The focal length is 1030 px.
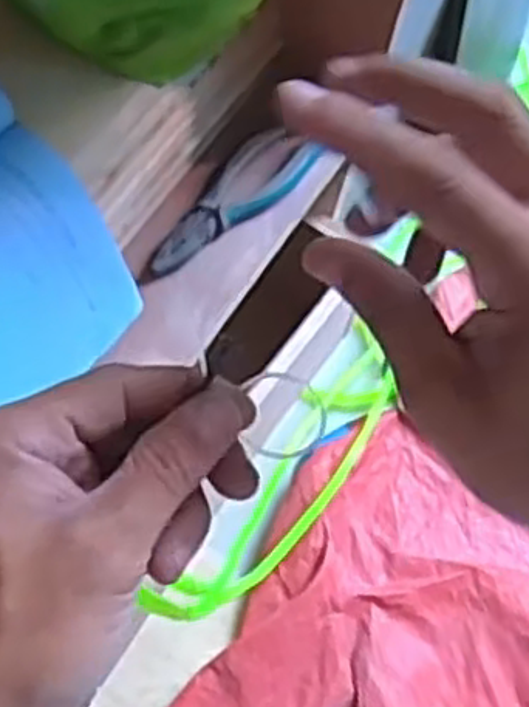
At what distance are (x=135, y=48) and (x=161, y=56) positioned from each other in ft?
0.077

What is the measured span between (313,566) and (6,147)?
83.7cm

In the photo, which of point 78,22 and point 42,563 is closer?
point 42,563

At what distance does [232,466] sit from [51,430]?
0.190 feet

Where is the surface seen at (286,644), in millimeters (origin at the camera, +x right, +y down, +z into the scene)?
(25, 357, 1322)

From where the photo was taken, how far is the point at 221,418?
0.305m

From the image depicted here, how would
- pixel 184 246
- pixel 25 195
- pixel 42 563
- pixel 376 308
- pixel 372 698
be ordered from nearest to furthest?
1. pixel 42 563
2. pixel 376 308
3. pixel 25 195
4. pixel 184 246
5. pixel 372 698

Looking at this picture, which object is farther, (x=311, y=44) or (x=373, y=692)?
(x=373, y=692)

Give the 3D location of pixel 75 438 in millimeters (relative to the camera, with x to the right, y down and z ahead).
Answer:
(-54, 24, 293)

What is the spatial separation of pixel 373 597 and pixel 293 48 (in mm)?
776

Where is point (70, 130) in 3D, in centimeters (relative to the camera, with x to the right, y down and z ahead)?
(-13.9, -16.0, 71.8)

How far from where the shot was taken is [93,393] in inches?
11.71

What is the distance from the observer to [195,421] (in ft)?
0.991

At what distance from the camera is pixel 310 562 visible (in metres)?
1.363

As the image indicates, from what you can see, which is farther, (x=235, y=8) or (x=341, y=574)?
(x=341, y=574)

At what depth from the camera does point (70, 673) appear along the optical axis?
27.1cm

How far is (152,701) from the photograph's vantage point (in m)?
1.244

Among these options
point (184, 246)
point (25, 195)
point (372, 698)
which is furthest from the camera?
point (372, 698)

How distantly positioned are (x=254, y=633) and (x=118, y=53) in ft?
2.746

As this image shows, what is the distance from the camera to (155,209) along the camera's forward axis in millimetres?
835

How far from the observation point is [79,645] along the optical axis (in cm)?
27.0

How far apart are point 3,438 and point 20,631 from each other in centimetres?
5.2

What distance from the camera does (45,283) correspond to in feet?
2.312
